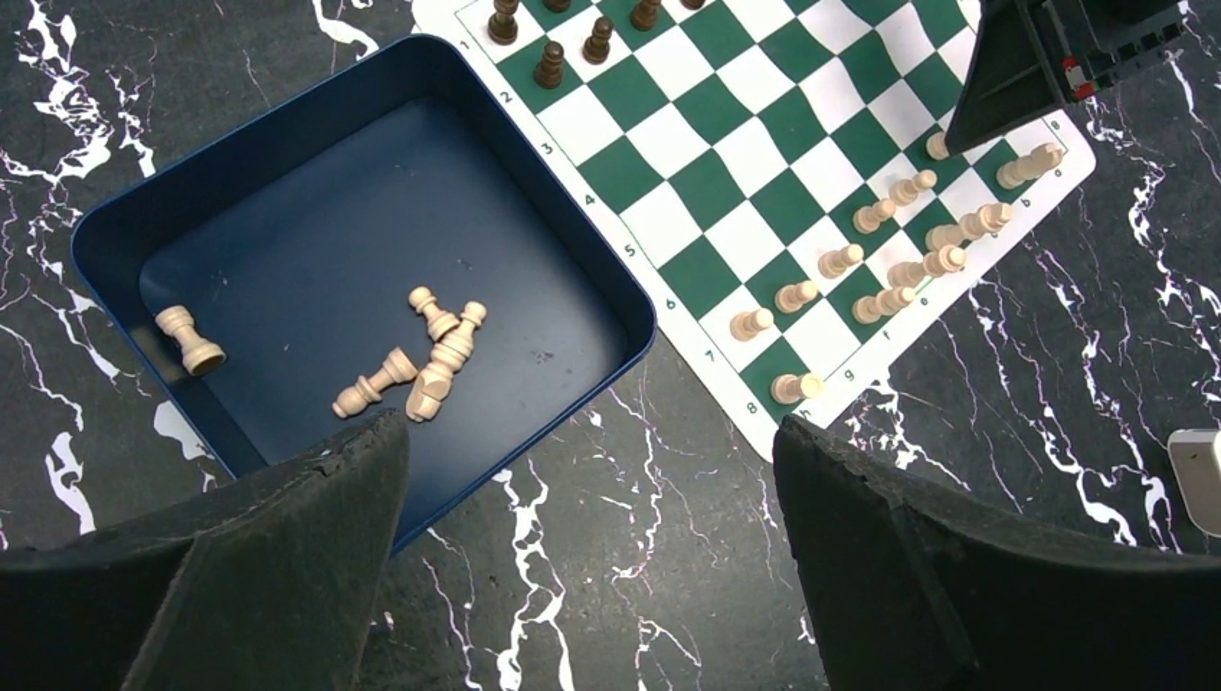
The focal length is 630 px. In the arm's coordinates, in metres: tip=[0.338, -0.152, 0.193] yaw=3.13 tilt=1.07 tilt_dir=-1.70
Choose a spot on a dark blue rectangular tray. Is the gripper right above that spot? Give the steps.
Dark blue rectangular tray: at (379, 193)
Going straight down, the gripper lands at: (530, 442)
Gap right in the picture ≈ -0.075 m
Gap up in the picture ≈ 0.128 m
Picture right, in the arm's axes = (cos(yaw), sin(yaw)) = (cos(3.13), sin(3.13)) = (-1.000, 0.012)
Picture up, in the arm's axes = (-sin(yaw), cos(yaw)) = (-0.012, -1.000)
Move = gap right · picture right + gap up · picture up = -0.075 · (-1.000, 0.012) + 0.128 · (-0.012, -1.000) = (0.073, -0.129) m
New position = tip + move = (0.338, -0.152) + (0.073, -0.129) = (0.411, -0.281) m
Length of the move = √(0.073² + (-0.129)²) = 0.148 m
Lined up (within 0.02 m)? 0.148 ≥ 0.02, so no
